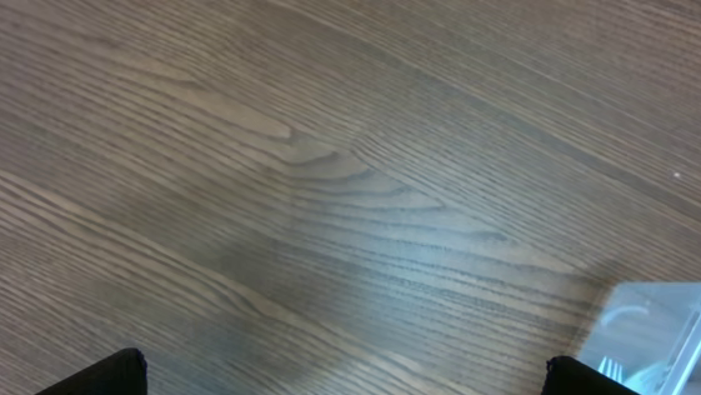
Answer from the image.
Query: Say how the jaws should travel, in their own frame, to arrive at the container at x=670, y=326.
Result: 195 millimetres to the right, 89 millimetres down, 121 millimetres forward
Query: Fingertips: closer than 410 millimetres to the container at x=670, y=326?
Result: yep
